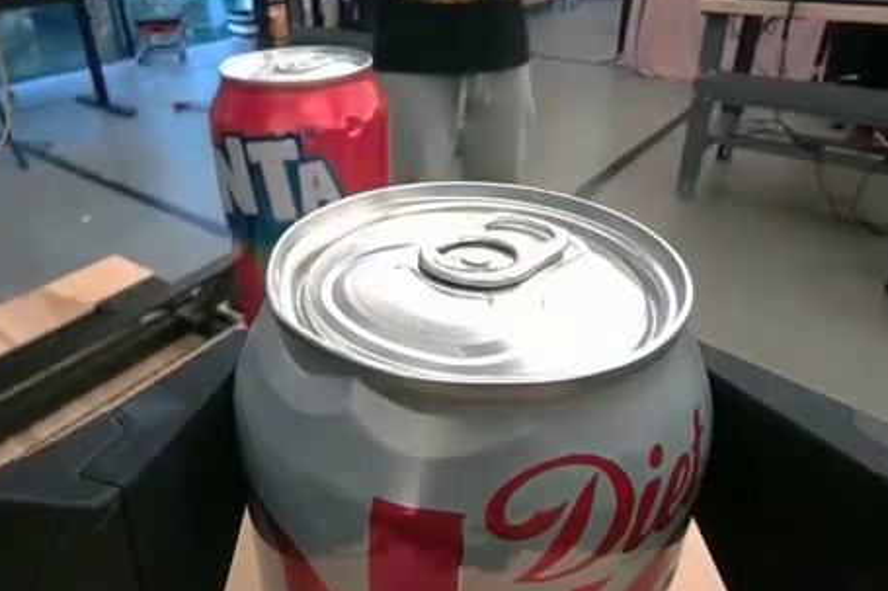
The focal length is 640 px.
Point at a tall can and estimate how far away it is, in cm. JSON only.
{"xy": [299, 114], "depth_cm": 20.9}
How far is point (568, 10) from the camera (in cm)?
582.6
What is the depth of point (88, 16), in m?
3.558
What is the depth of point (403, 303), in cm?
7.9
